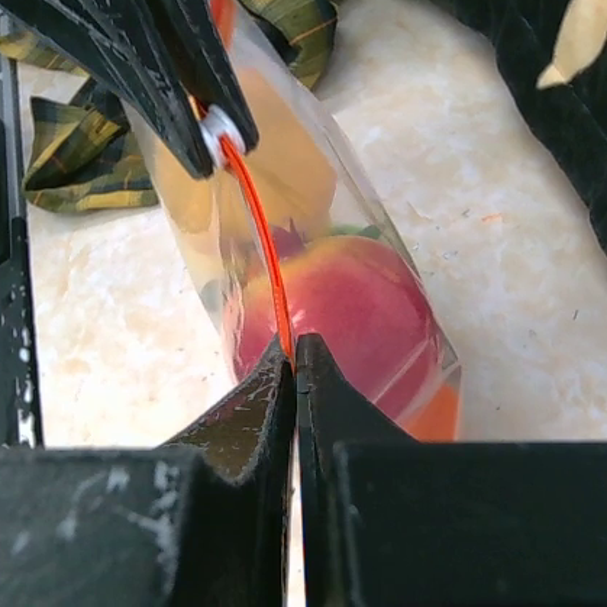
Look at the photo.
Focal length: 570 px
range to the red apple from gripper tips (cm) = 4.2
